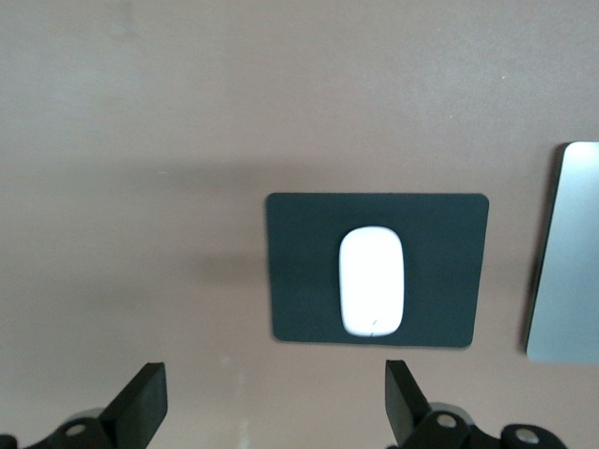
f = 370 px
How much farther off is the point at (318, 438) than the point at (552, 69)? Report lengths in inches. Return JSON.
Answer:
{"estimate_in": 5.1}
Q: distance between the point at (318, 438) and the point at (91, 44)? Report lengths in inches. Return JSON.
Answer:
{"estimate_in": 18.6}
Who's farther from the camera here, the point at (333, 425) or the mouse @ (372, 281)? Return JSON.
Answer:
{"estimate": "point at (333, 425)"}
Which is nearer to us in this shot, the point at (295, 365) or the point at (91, 44)? Return JSON.
Answer:
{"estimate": "point at (91, 44)"}
How far is the point at (272, 257) from me, looking through this camera? Report lengths in inches. Return JSON.
Answer:
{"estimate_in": 14.6}
How far does the camera sit from the point at (337, 108)? Report lengths in inches. Return JSON.
Answer:
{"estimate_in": 12.8}
Could you tell me how far apart the mouse @ (372, 281) and the point at (337, 108) really are? Report lengths in inches. Return JSON.
Answer:
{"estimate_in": 6.3}
